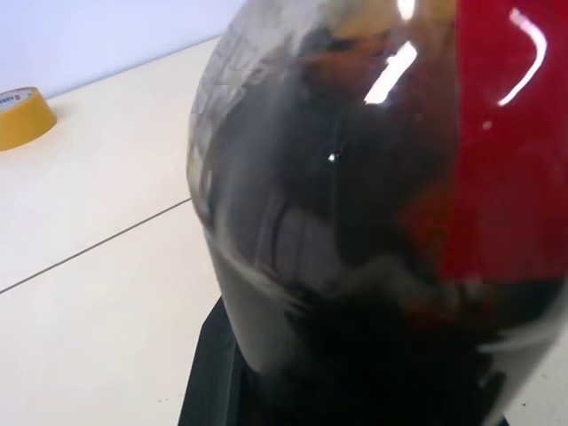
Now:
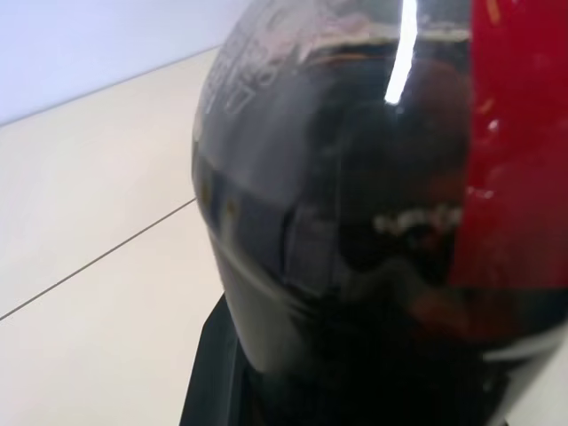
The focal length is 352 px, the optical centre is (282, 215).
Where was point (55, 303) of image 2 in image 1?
[156, 228]
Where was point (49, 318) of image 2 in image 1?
[150, 240]
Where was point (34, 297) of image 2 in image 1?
[139, 220]
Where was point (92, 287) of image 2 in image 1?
[190, 218]
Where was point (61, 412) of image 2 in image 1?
[155, 325]
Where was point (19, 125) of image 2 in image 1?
[138, 70]
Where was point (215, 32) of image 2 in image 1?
out of view
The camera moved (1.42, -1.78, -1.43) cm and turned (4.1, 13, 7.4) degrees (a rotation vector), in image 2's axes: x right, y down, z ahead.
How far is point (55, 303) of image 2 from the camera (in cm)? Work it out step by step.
Same point in image 1: (156, 228)
Lens distortion: small
Without the rotation = (156, 228) rotated by (-4.1, -13, -7.4) degrees = (60, 280)
Parallax in y = 280 − 303 = -23 px
Pixels from centre = 280 − 215 = 65 px
Depth = (focal length × move down − pixels from centre × move ahead) / parallax = (352 × (-1.78) − 65 × (-1.43)) / (-23) = (-626.56 − (-92.95)) / (-23) = -533.61 / (-23) = 23.2 cm
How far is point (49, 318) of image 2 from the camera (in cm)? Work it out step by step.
Same point in image 1: (150, 240)
Lens distortion: small
Without the rotation = (150, 240) rotated by (-4.1, -13, -7.4) degrees = (54, 295)
Parallax in y = 295 − 318 = -23 px
Pixels from centre = 295 − 215 = 80 px
Depth = (focal length × move down − pixels from centre × move ahead) / parallax = (352 × (-1.78) − 80 × (-1.43)) / (-23) = (-626.56 − (-114.4)) / (-23) = -512.16 / (-23) = 22.3 cm
